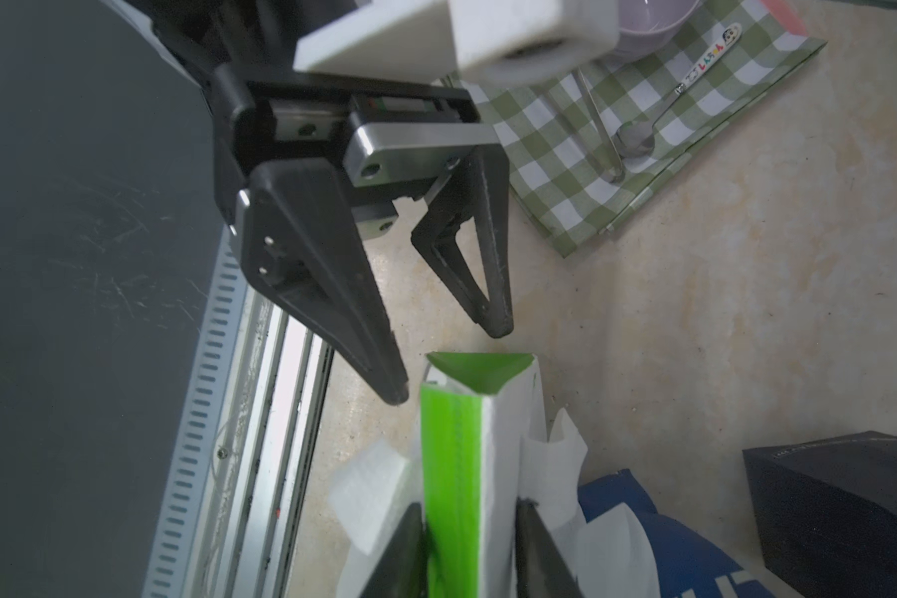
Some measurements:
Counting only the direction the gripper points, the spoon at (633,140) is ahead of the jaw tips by 30 cm.
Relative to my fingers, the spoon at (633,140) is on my right.
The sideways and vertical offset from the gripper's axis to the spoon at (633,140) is 15 cm to the right and 9 cm up.
